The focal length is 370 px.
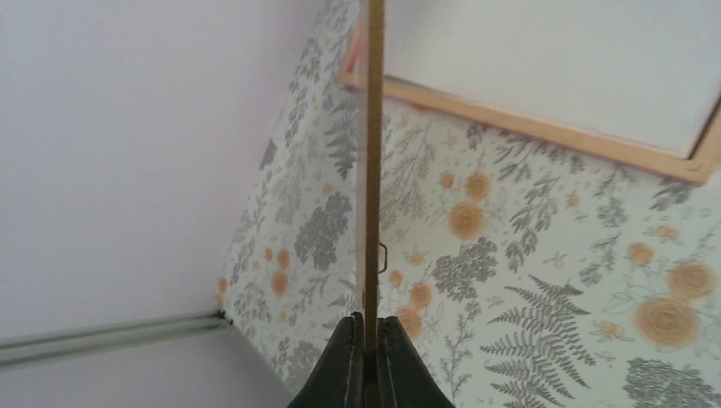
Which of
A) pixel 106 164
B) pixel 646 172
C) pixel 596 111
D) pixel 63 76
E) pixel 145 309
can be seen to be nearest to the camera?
pixel 646 172

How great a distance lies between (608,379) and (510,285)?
113 millimetres

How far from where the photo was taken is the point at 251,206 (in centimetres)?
66.2

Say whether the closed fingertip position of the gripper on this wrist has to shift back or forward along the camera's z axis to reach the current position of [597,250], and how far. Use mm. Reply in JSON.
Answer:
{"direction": "forward", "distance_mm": 247}

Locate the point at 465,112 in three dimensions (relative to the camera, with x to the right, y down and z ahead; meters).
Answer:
(0.122, -0.106, 0.432)

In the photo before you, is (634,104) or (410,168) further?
(410,168)

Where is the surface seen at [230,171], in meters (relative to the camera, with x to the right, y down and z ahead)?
(-0.223, -0.054, 0.625)

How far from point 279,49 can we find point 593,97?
456 millimetres

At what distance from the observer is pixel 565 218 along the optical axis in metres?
0.36

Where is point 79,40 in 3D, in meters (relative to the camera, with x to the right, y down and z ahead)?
(-0.317, -0.182, 0.408)

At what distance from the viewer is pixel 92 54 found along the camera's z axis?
0.42 m

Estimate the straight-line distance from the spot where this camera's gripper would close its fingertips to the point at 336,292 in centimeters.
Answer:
44.0

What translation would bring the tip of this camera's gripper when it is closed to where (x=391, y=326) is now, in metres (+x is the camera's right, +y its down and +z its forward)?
(0.005, -0.007, -0.014)

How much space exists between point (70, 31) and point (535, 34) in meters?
0.51

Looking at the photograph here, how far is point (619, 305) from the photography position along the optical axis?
1.074ft

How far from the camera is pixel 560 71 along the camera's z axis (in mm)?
378

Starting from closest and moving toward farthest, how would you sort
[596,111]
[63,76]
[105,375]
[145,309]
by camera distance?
[596,111]
[63,76]
[105,375]
[145,309]

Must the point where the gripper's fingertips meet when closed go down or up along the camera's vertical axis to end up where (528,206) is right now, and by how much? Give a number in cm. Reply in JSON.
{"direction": "up", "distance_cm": 3.0}

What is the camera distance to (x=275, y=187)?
0.63 m

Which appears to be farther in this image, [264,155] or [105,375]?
[264,155]

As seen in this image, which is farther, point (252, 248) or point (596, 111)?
point (252, 248)

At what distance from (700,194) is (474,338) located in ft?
0.80

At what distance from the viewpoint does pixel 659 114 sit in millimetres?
325

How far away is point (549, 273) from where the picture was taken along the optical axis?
36.4cm

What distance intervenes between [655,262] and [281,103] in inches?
21.99

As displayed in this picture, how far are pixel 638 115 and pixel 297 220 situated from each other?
1.480 ft

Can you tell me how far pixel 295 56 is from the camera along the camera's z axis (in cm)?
62.1
